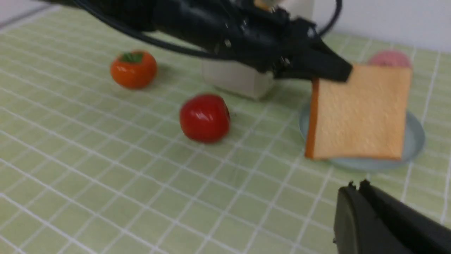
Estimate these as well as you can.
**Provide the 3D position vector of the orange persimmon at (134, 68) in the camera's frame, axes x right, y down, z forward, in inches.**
(-7.2, -4.7, 23.4)

